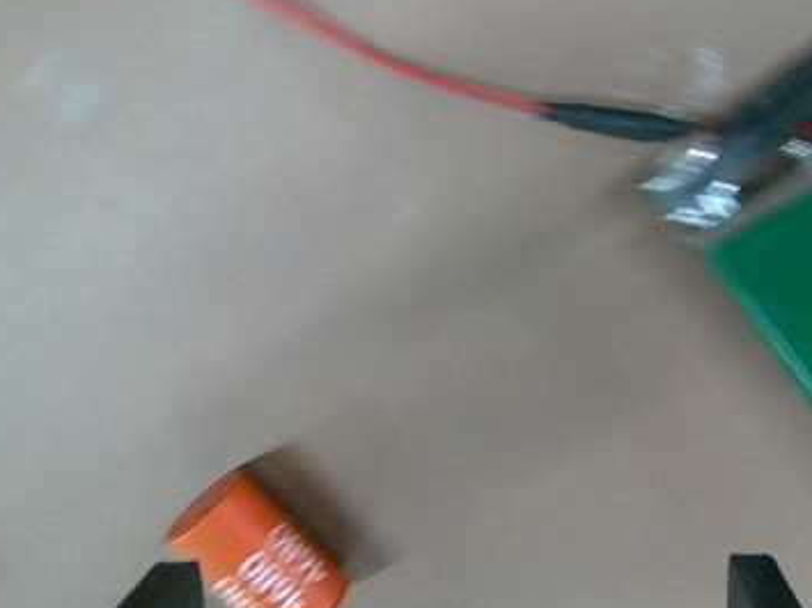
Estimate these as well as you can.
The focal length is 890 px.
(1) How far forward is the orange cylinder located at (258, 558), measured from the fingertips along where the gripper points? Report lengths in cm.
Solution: About 23.3 centimeters along the axis.
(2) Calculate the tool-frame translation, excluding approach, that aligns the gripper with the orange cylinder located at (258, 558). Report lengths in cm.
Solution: The gripper should go 11.4 centimeters to the left and 10.4 centimeters down.
